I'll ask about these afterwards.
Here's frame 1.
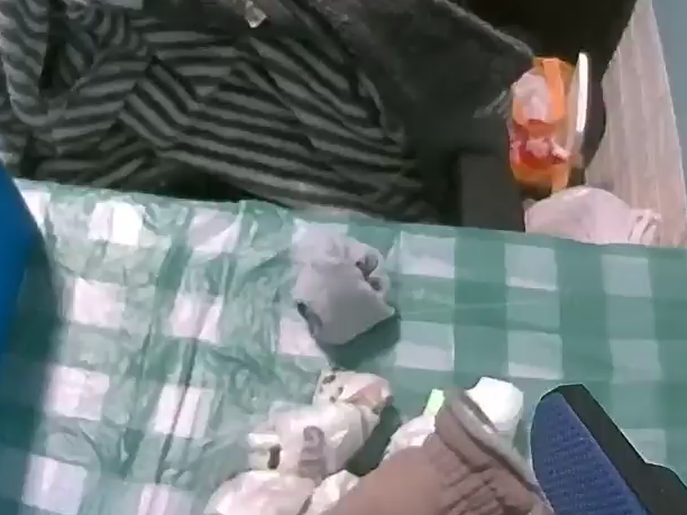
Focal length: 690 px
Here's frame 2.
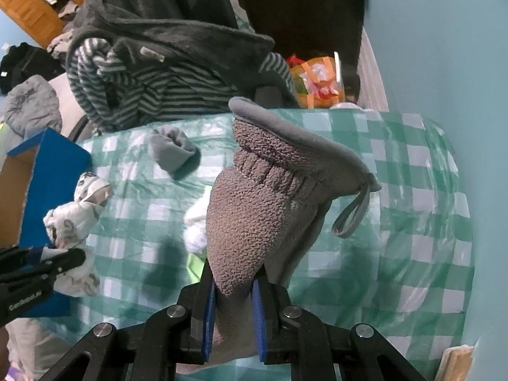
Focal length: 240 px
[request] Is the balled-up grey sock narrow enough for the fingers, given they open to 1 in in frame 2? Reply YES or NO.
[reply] NO
